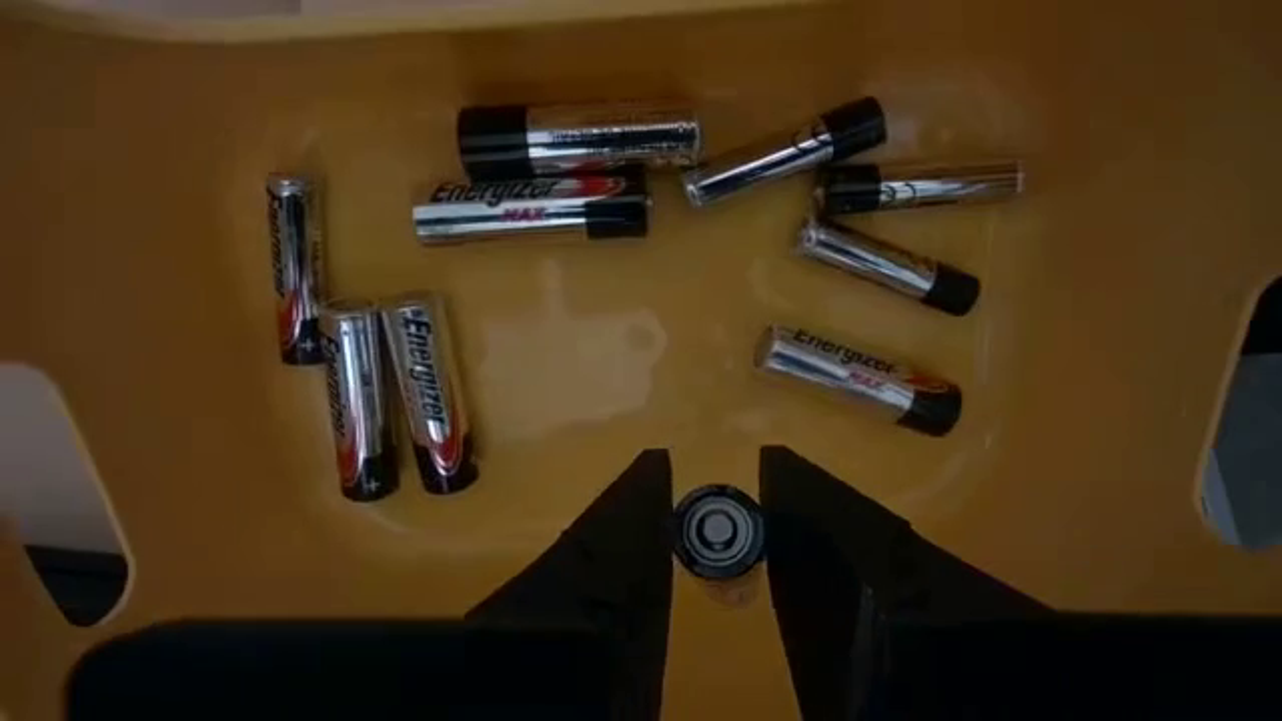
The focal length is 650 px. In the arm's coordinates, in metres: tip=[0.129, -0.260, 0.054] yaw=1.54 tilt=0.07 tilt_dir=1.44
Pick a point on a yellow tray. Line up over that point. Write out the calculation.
Yellow tray: at (1128, 259)
Going straight down, the gripper lands at: (705, 479)
Offset right in the image ~ 0.084 m
Offset up in the image ~ 0.033 m
Image right, in the arm's axes = (cos(yaw), sin(yaw)) = (cos(1.54), sin(1.54)) = (0.031, 1.000)
Image up, in the arm's axes = (-sin(yaw), cos(yaw)) = (-1.000, 0.031)
Move = offset right * image right + offset up * image up = 0.084 * (0.031, 1.000) + 0.033 * (-1.000, 0.031) = (-0.030, 0.085) m
New position = tip + move = (0.129, -0.260) + (-0.030, 0.085) = (0.099, -0.175) m
Length of the move = sqrt((-0.030)**2 + 0.085**2) = 0.090 m
Already lined up (within 0.02 m)? 0.090 >= 0.02, so no
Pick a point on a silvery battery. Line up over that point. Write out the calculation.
Silvery battery: at (349, 319)
Going straight down, the gripper lands at: (705, 479)
Offset right in the image ~ -0.074 m
Offset up in the image ~ 0.016 m
Image right, in the arm's axes = (cos(yaw), sin(yaw)) = (cos(1.54), sin(1.54)) = (0.031, 1.000)
Image up, in the arm's axes = (-sin(yaw), cos(yaw)) = (-1.000, 0.031)
Move = offset right * image right + offset up * image up = -0.074 * (0.031, 1.000) + 0.016 * (-1.000, 0.031) = (-0.018, -0.074) m
New position = tip + move = (0.129, -0.260) + (-0.018, -0.074) = (0.111, -0.334) m
Length of the move = sqrt((-0.018)**2 + (-0.074)**2) = 0.076 m
Already lined up (within 0.02 m)? 0.076 >= 0.02, so no
